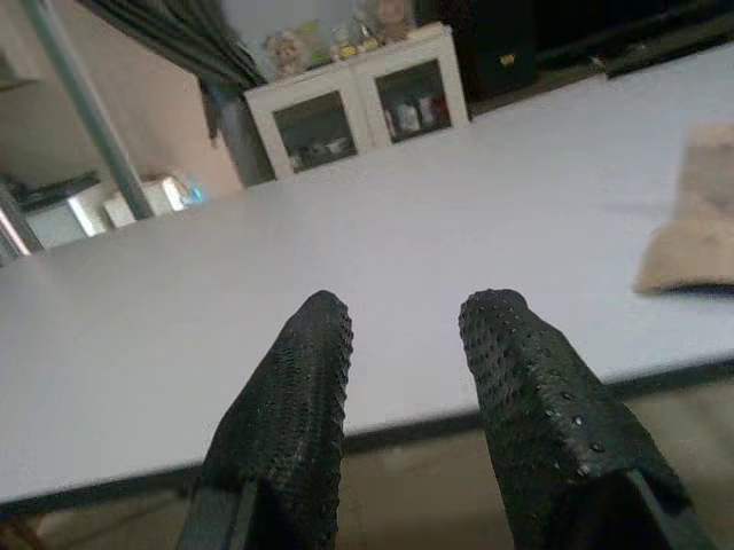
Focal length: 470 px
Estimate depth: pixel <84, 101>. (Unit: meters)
It's roughly 1.422 m from the lens.

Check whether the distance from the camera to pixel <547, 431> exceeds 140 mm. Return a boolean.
false

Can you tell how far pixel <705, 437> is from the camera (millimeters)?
Close to 818 mm.

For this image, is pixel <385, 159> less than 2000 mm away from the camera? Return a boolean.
true

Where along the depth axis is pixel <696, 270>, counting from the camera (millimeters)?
That's 248 mm.

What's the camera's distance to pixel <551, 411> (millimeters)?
62 mm or so.

